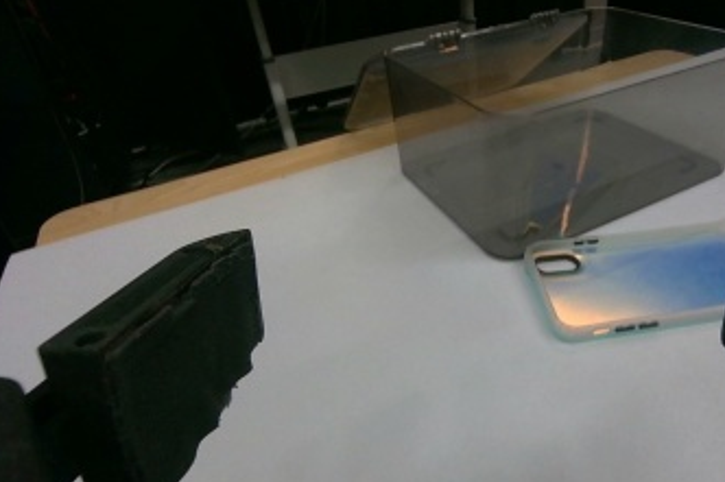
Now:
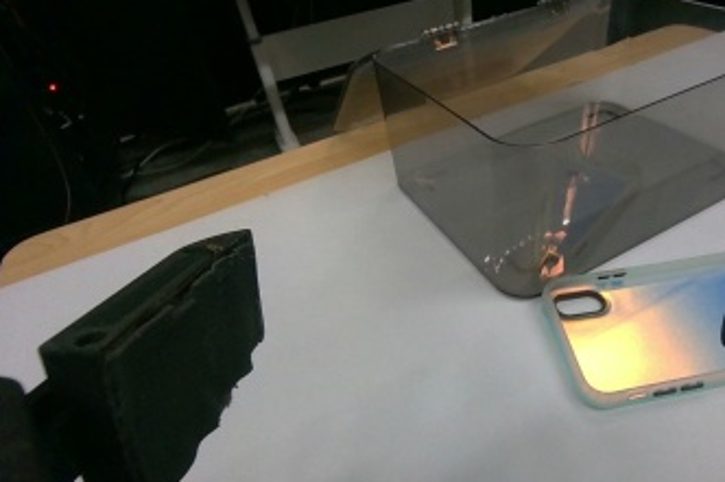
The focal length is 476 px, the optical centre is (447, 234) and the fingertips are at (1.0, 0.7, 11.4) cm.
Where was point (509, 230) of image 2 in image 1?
[499, 203]
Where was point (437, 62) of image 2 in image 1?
[441, 67]
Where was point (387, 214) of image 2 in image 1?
[390, 195]
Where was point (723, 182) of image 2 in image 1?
[691, 174]
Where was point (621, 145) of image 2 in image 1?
[603, 142]
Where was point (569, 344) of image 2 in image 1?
[546, 293]
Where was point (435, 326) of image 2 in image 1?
[430, 280]
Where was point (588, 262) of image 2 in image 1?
[566, 232]
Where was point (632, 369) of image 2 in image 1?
[598, 312]
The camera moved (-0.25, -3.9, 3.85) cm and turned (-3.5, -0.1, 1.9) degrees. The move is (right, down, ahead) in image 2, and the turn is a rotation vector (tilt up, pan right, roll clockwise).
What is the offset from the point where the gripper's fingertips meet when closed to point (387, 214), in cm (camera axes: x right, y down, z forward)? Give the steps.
In image 1: (390, 195)
Lens distortion: small
Without the rotation = (390, 195) rotated by (3.5, 0.1, -1.9) degrees = (389, 167)
Disparity in y = 167 − 214 = -47 px
Pixels from centre = 167 − 234 = -67 px
Depth = (focal length × move down − pixels from centre × move ahead) ÷ disparity = (476 × (-3.9) − (-67) × 3.85) ÷ (-47) = (-1856.4 − (-257.95)) ÷ (-47) = -1598.45 ÷ (-47) = 34.0 cm
Right of the camera = (x − centre x) × depth ÷ focal length = (387 − 447) × 34.0 ÷ 476 = -4.3 cm
Down from the camera = (y − centre y) × depth ÷ focal length = (214 − 234) × 34.0 ÷ 476 = -1.4 cm
From the fingertips = (right, down, depth) − fingertips = (-4.3, -1.4, 34.0) − (1.0, 0.7, 11.4) = (-5.3, -2.1, 22.6) cm
Between the fingers? no
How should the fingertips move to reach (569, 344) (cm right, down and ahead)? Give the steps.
In image 1: (546, 293)
Lens distortion: small
Without the rotation = (546, 293) rotated by (3.5, 0.1, -1.9) degrees = (548, 260)
Disparity in y = 260 − 344 = -84 px
Pixels from centre = 260 − 234 = 26 px
Depth = (focal length × move down − pixels from centre × move ahead) ÷ disparity = (476 × (-3.9) − 26 × 3.85) ÷ (-84) = (-1856.4 − 100.1) ÷ (-84) = -1956.5 ÷ (-84) = 23.3 cm
Right of the camera = (x − centre x) × depth ÷ focal length = (569 − 447) × 23.3 ÷ 476 = 6.0 cm
Down from the camera = (y − centre y) × depth ÷ focal length = (344 − 234) × 23.3 ÷ 476 = 5.4 cm
From the fingertips = (right, down, depth) − fingertips = (6.0, 5.4, 23.3) − (1.0, 0.7, 11.4) = (5.0, 4.7, 11.9) cm
Between the fingers? no
